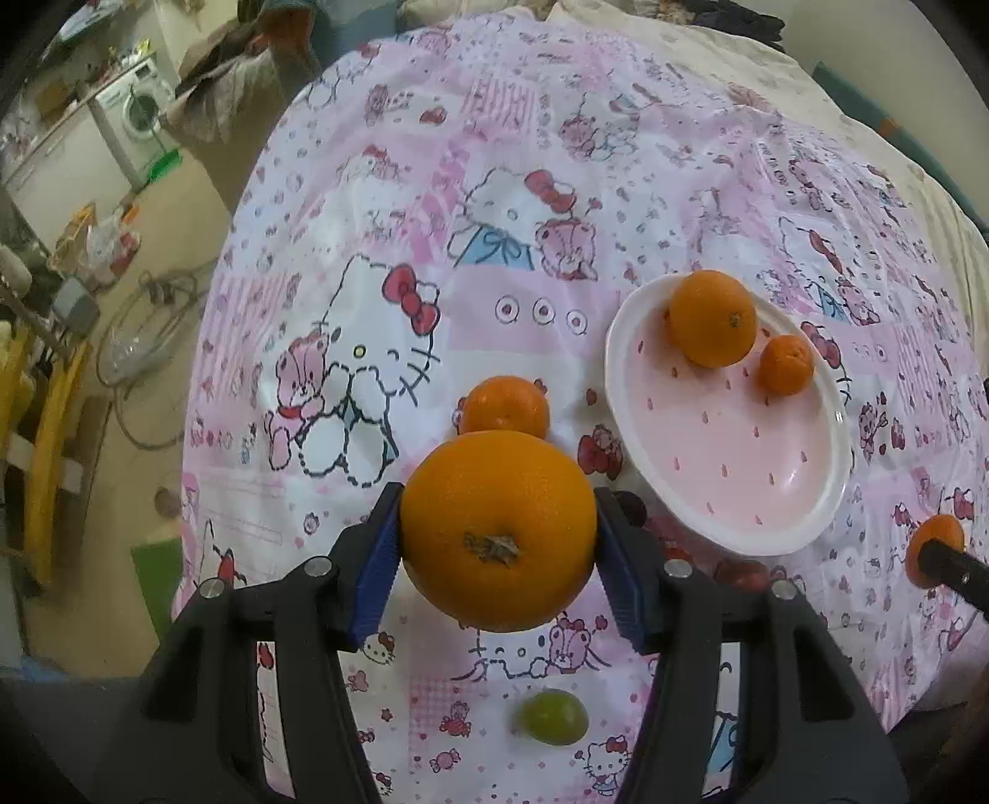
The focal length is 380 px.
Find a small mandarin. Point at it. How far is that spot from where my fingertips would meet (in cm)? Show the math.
Where the fingertips would meet: pixel (496, 496), depth ≈ 13.1 cm
Small mandarin: pixel (505, 407), depth ≈ 17.8 cm
Ahead = object depth − fingertip depth = 17.8 − 13.1 = 4.7 cm
Right of the fingertips ≈ 0.5 cm
Down from the fingertips ≈ -3.0 cm
Total distance = √(ahead² + right² + down²) = √(4.7² + 0.5² + (-3.0)²) = 5.6 cm
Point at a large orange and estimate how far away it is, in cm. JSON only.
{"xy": [497, 531], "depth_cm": 8.7}
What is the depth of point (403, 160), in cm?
27.7
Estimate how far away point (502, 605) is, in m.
0.087
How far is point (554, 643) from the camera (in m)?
0.159
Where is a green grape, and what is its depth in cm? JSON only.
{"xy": [552, 715], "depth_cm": 12.5}
